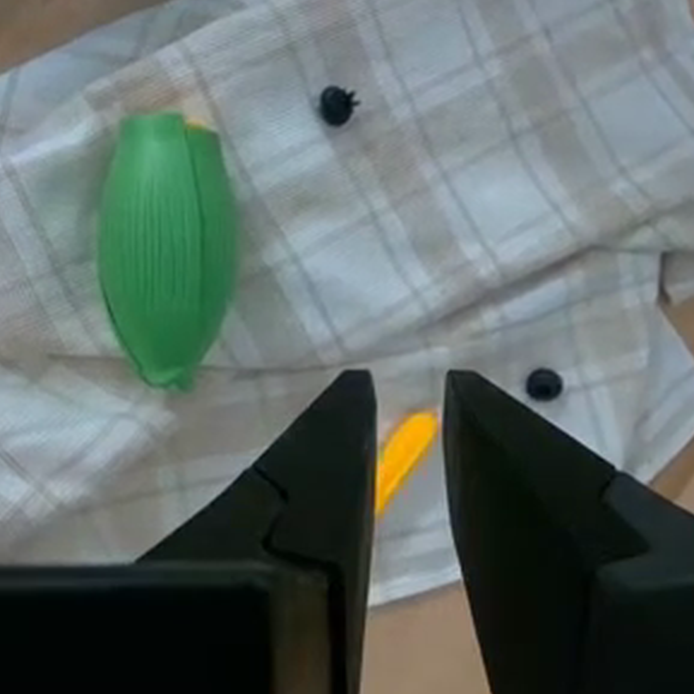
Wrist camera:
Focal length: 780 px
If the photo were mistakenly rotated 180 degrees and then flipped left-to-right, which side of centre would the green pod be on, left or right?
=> left
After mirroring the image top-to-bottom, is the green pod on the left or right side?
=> left
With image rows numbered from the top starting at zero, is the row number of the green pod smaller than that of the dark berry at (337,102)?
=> no
